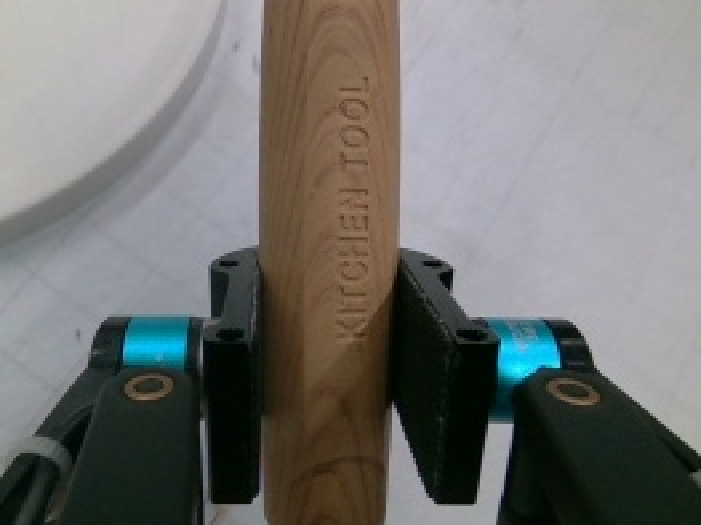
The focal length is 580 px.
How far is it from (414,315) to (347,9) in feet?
0.139

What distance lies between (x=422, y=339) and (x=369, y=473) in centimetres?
2.3

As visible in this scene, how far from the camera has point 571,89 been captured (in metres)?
0.210

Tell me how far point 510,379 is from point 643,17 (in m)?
0.205

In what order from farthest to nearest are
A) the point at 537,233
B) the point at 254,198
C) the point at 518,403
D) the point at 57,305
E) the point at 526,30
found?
the point at 526,30 → the point at 537,233 → the point at 254,198 → the point at 57,305 → the point at 518,403

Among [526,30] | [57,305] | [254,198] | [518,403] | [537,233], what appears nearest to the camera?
[518,403]

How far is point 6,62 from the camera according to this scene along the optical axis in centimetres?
14.2

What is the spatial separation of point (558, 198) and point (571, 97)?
0.039 meters

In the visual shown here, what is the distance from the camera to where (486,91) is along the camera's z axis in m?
0.199

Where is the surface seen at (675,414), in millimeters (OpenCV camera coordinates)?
(96, 46, 186)

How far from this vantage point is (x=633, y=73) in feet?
0.722

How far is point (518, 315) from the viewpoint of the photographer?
179 mm

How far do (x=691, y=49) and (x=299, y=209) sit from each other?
0.213 metres

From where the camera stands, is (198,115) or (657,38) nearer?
(198,115)

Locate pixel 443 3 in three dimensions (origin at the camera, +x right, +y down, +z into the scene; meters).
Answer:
(0.031, -0.088, 0.204)

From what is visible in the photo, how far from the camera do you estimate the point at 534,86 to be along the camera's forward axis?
0.205m

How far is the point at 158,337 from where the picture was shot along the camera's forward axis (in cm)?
7.9

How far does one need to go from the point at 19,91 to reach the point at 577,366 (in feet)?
0.470

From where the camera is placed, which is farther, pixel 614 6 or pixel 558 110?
pixel 614 6

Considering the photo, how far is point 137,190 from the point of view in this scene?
0.155 meters

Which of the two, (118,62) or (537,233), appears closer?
(118,62)

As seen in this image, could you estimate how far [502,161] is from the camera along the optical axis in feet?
0.634

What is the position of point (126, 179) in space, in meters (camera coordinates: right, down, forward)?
(-0.062, -0.023, 0.154)
